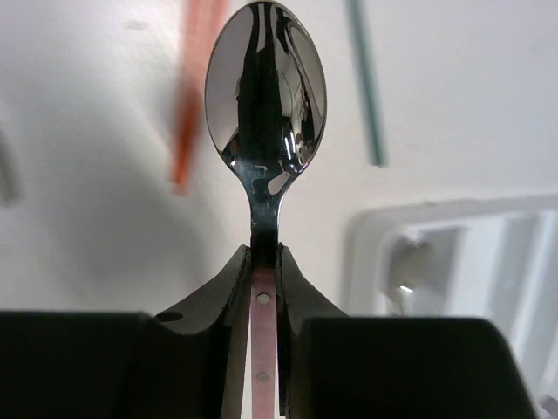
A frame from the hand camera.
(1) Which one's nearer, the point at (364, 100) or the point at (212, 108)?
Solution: point at (212, 108)
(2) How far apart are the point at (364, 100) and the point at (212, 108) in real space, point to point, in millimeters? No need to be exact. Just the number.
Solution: 161
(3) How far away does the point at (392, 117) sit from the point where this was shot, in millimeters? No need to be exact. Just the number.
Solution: 264
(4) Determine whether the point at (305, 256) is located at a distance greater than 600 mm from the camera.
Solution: no
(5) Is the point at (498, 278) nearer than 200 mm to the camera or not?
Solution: no
